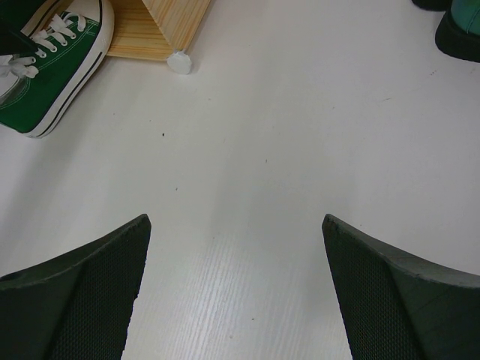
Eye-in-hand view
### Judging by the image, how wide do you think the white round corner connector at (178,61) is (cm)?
3.5 centimeters.

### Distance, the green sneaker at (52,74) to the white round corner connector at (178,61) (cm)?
19.4 centimeters.

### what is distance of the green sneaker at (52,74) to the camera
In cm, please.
43.6 centimeters.

